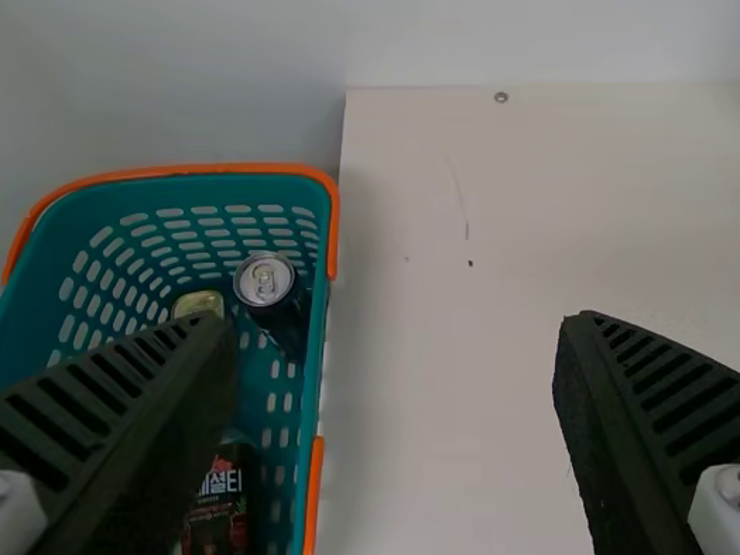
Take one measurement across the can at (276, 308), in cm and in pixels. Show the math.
Real span ≈ 5.4 cm
Edges: (255, 323), (304, 289)
Span in pixels = √((304 - 255)² + (323 - 289)²) = 60 px
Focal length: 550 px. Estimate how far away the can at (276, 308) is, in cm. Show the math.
Depth = focal length × real span / span in pixels = 550 × 5.4 / 60 = 49.5 cm
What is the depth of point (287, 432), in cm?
57.7
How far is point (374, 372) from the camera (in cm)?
46.3
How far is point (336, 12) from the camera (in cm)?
52.8
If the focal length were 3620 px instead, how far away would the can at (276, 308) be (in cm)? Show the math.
Depth = focal length × real span / span in pixels = 3620 × 5.4 / 60 = 325.8 cm
